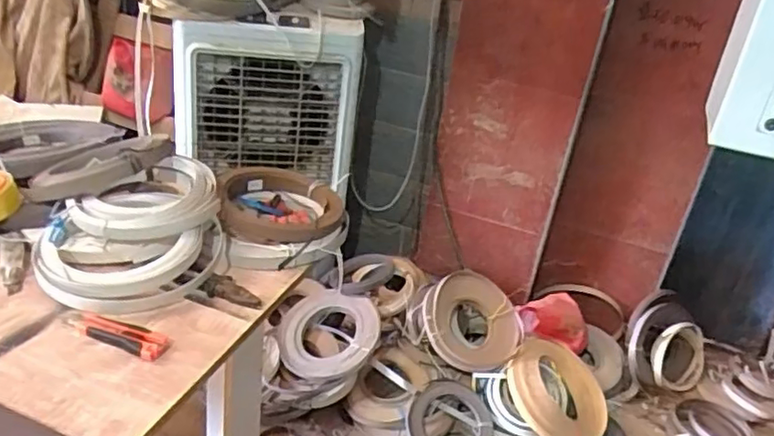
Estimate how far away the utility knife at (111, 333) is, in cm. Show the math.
Edges: (67, 313), (165, 352)
Physical size across the line of sight ≈ 13.3 cm
Size in pixels = √((165 - 67)² + (352 - 313)²) = 105 px
Focal length ≈ 600 px
Depth = focal length · physical size / size in pixels = 600 · 13.3 / 105 = 76.0 cm
